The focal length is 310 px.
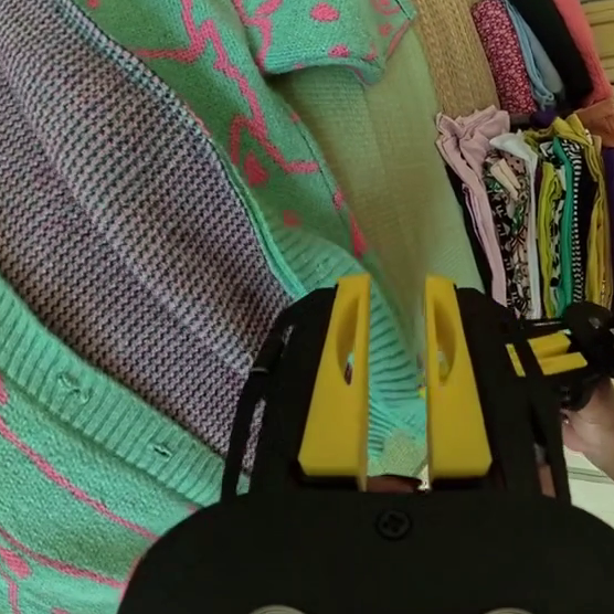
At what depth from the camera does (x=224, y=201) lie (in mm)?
215

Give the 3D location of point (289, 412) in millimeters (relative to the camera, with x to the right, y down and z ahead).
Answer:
(-5, 26, 78)

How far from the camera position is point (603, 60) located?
51.1 cm

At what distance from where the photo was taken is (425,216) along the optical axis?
417 mm

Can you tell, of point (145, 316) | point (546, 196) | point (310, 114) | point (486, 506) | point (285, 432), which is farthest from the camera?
point (546, 196)

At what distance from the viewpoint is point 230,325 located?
235 millimetres

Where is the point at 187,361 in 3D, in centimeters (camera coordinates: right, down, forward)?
(-8.8, 3.9, 22.3)

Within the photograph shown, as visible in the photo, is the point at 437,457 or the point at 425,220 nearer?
the point at 437,457

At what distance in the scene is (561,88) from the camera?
0.502m

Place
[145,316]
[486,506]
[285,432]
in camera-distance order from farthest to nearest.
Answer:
[145,316] → [285,432] → [486,506]

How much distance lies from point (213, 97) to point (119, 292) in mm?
156

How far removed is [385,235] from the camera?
360 mm

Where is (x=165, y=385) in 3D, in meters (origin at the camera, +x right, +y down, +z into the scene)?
(-0.104, 0.055, 0.215)

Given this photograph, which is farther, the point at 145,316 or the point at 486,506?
the point at 145,316

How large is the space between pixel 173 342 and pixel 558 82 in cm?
99.0

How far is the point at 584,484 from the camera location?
4.518ft

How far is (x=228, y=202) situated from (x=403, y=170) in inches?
10.61

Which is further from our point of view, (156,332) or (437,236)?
(437,236)

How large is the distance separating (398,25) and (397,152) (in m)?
0.240

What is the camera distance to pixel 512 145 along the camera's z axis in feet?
1.373

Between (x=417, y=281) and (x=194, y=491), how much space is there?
353 mm

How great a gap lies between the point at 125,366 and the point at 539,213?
0.585 m

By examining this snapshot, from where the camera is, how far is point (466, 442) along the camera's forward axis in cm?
6.1
